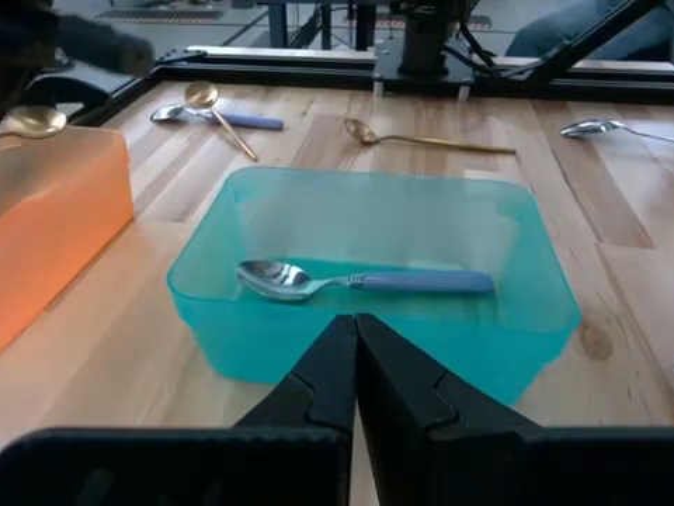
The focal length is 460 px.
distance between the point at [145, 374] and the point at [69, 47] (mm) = 176
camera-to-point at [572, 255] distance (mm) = 332
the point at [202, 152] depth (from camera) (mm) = 465
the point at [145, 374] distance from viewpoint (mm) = 246
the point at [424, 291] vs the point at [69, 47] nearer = point at [69, 47]
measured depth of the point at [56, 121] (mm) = 365
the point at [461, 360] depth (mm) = 209
